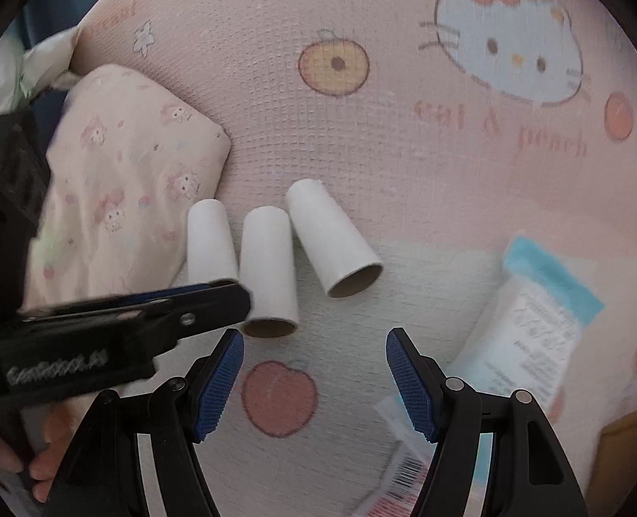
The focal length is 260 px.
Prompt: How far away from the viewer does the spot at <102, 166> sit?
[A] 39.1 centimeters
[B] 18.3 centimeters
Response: [B] 18.3 centimeters

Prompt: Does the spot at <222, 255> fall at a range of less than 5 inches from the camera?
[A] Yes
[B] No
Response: [B] No

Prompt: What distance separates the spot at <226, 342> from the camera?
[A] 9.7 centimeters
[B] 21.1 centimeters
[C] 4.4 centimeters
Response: [A] 9.7 centimeters

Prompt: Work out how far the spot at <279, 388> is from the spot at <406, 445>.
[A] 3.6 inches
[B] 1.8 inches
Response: [A] 3.6 inches

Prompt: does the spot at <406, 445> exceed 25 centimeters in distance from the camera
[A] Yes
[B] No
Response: [B] No

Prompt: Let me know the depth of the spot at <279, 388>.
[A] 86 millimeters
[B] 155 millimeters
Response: [B] 155 millimeters

